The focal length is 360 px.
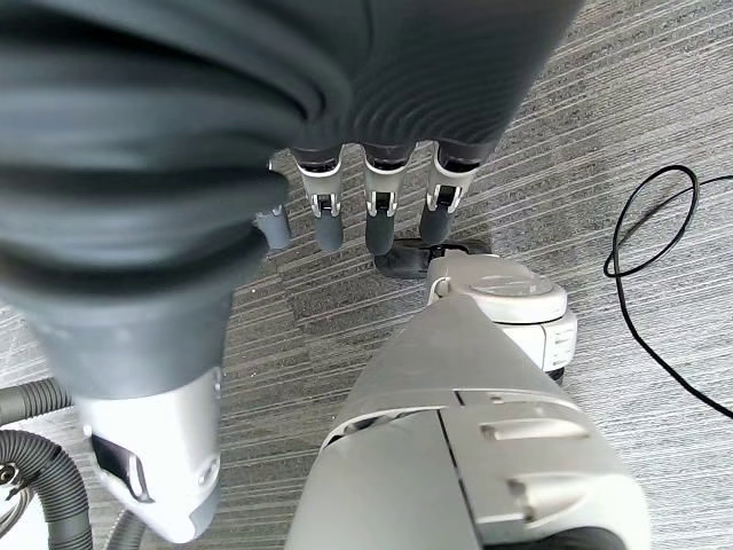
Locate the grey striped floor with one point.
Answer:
(641, 103)

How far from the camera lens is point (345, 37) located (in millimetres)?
52

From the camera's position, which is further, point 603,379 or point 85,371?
point 603,379

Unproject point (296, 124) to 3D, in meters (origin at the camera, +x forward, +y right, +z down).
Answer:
(0.060, -0.009, -0.028)

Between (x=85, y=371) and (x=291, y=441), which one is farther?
(x=291, y=441)

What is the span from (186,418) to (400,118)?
7.4cm

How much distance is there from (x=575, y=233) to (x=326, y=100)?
0.604 metres

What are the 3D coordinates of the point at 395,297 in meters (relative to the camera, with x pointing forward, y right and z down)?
(0.659, 0.082, 0.006)

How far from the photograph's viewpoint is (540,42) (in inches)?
2.59

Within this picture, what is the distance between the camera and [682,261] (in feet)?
1.735

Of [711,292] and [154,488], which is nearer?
[154,488]

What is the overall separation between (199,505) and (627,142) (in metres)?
0.659

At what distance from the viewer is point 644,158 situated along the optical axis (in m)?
0.511

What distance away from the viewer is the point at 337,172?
135 millimetres

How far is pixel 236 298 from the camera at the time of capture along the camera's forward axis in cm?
75.5

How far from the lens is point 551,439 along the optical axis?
8.8 centimetres

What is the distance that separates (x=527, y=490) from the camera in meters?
0.076

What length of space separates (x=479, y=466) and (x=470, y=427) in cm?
1.3
